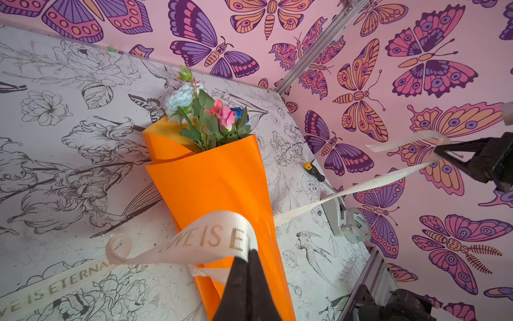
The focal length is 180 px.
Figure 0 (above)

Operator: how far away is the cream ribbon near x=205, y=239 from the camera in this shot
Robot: 3.5 in.
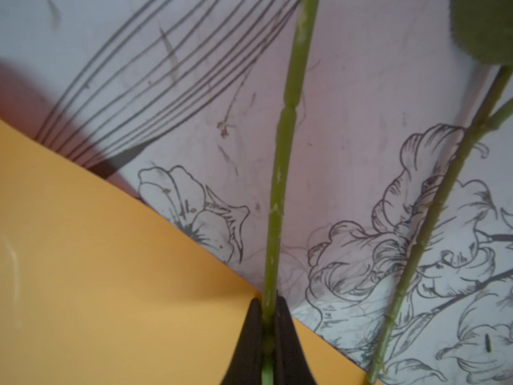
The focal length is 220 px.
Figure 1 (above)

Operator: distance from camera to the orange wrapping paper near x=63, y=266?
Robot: 3.5 in.
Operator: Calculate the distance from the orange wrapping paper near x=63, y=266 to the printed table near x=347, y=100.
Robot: 4.9 in.
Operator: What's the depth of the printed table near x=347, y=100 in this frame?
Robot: 3.1 in.
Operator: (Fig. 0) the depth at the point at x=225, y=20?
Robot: 20.1 in.
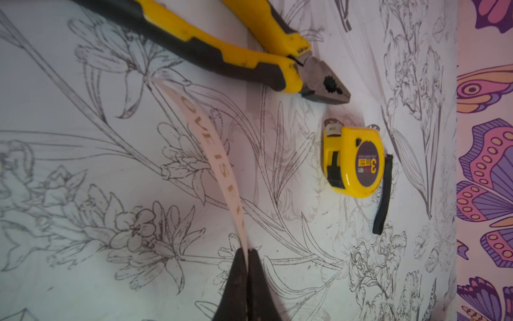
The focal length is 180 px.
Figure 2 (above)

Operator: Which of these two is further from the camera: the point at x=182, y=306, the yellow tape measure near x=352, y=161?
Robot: The yellow tape measure near x=352, y=161.
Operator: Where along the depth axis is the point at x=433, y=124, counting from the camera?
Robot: 10.8 in.
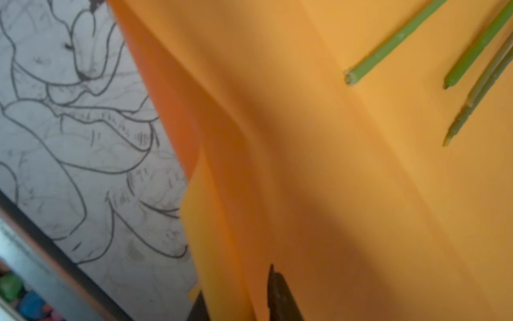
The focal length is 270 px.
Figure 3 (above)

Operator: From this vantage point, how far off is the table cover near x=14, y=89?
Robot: 3.6 in.
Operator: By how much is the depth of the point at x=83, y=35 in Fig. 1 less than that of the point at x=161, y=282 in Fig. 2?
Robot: 1.2 in.
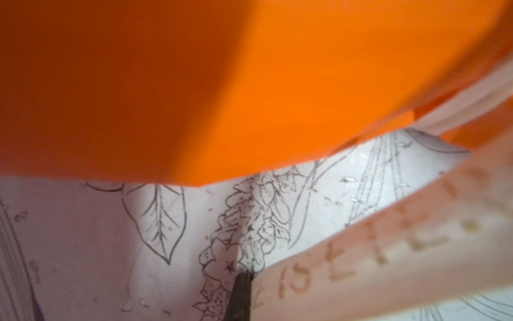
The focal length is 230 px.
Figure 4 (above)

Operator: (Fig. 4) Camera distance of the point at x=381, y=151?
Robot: 3.7 in.
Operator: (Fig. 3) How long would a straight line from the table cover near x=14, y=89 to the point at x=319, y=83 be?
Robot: 4.9 in.
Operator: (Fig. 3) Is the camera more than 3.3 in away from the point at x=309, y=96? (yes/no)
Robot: Yes.
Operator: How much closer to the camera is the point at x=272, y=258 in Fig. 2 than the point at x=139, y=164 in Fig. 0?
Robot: 7.3 in.
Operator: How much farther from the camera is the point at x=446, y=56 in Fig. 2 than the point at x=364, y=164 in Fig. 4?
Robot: 7.1 in.
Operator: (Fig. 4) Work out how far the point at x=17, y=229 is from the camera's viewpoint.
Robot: 3.7 in.
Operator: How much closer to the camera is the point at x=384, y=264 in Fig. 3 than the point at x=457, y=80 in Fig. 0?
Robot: 13.8 in.
